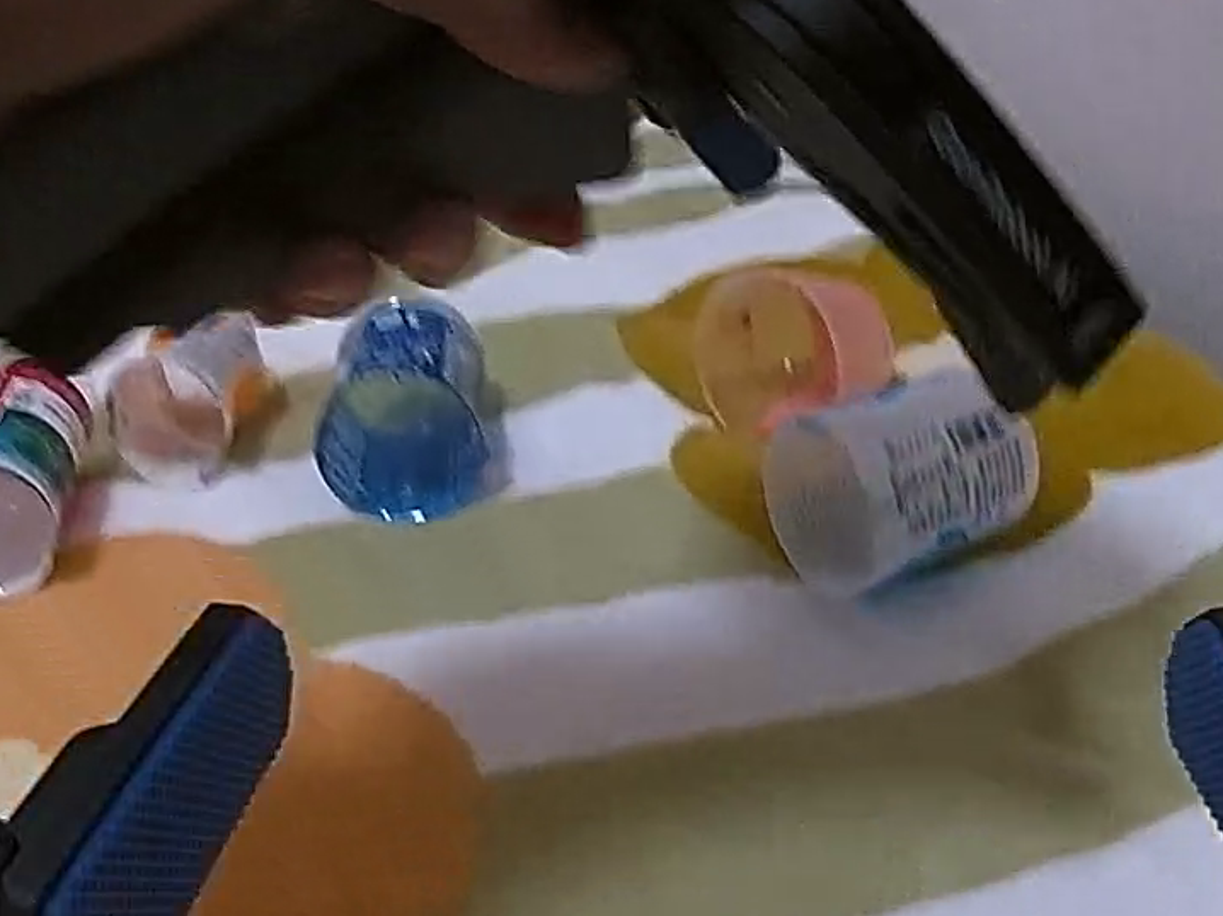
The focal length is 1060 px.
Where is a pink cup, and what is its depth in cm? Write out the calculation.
Pixel: (789, 353)
Edge pixels: (696, 381), (874, 298)
Size in pixels = √((874 - 696)² + (381 - 298)²) = 196 px
Actual size ≈ 9.2 cm
Depth = focal length × actual size / size in pixels = 1060 × 9.2 / 196 = 49.8 cm
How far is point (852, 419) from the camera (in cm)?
34.3
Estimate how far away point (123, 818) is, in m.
0.073
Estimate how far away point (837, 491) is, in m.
0.345
